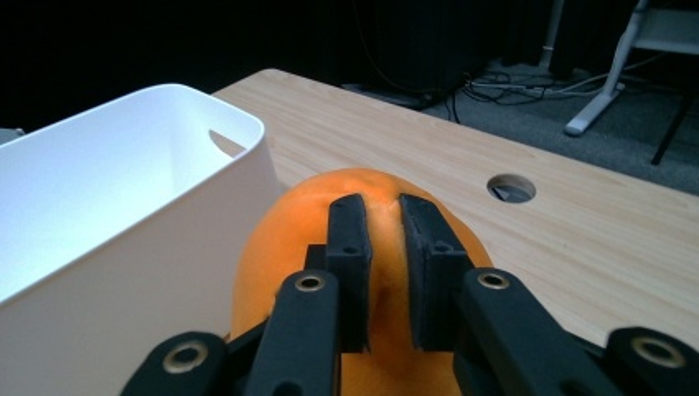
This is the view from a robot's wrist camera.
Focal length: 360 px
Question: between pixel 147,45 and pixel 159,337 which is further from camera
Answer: pixel 147,45

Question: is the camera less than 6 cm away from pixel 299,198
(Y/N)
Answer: N

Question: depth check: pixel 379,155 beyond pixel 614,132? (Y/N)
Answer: N

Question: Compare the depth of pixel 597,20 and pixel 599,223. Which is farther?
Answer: pixel 597,20

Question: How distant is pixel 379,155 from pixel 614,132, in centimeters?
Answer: 146.9

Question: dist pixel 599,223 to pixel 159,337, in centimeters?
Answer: 38.5

